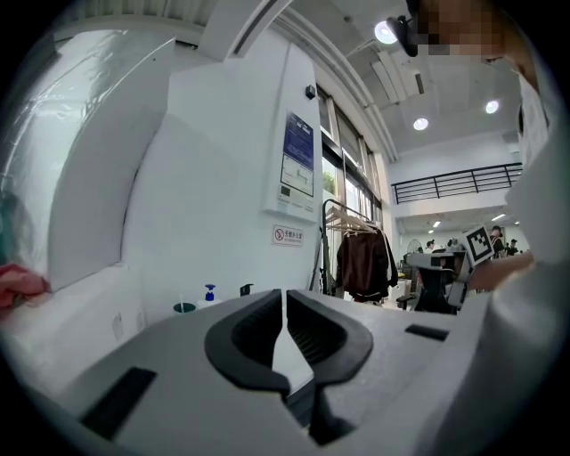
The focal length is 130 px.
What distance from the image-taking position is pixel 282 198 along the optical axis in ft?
2.536

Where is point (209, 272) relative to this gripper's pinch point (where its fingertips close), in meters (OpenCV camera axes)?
(-0.334, 0.151, 0.414)

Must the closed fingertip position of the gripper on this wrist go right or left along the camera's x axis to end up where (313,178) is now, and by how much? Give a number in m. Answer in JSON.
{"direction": "right", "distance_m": 0.211}

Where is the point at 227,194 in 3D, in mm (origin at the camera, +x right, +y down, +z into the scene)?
(-273, -148, 606)

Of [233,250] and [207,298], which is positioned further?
[233,250]

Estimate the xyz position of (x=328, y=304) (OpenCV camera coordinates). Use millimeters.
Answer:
(29, 53, 80)

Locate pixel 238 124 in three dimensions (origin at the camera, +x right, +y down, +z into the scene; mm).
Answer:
(-268, -588, 647)

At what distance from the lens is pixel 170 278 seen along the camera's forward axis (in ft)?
1.366

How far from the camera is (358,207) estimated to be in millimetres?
2505

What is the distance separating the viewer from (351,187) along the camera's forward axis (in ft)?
7.828

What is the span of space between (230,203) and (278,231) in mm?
318

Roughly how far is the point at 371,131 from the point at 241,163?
16.746ft

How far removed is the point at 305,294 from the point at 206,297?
48.2 centimetres

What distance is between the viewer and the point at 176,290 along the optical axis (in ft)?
1.390

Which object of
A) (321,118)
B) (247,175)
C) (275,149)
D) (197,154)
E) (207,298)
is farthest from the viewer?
(321,118)

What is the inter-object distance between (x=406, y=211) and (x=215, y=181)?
5.913m

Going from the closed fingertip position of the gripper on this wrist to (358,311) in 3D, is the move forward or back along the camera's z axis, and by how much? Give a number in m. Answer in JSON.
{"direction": "back", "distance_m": 0.043}

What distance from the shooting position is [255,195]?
70.3cm

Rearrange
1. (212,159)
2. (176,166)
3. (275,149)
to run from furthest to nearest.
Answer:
(275,149) > (212,159) > (176,166)

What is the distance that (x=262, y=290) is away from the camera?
68.2 cm

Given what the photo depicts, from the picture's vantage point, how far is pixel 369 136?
363.8cm

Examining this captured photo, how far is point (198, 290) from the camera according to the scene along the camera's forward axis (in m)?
0.480

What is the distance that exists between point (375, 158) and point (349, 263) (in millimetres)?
4893

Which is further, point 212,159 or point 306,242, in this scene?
point 306,242

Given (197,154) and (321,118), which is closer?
(197,154)

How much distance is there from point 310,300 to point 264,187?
0.719 m

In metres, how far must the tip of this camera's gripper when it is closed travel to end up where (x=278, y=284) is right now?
0.711
